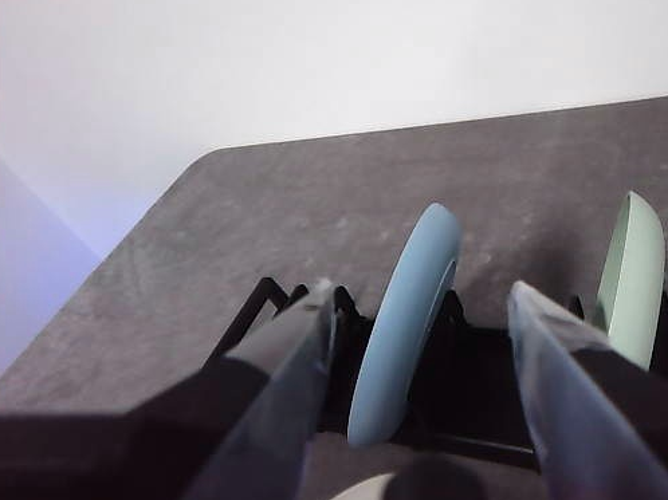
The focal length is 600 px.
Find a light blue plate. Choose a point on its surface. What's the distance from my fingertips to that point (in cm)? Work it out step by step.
Where the fingertips would meet: pixel (423, 301), depth ≈ 13.4 cm
Light blue plate: pixel (423, 274), depth ≈ 40.7 cm
Forward = object depth - fingertip depth = 40.7 - 13.4 = 27.3 cm
Right of the fingertips ≈ 0.0 cm
Down from the fingertips ≈ 3.5 cm
Straight-line distance = √(forward² + right² + down²) = √(27.3² + 0.0² + 3.5²) = 27.5 cm
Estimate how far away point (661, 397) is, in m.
0.085
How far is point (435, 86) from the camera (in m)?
0.841
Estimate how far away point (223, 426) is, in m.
0.076
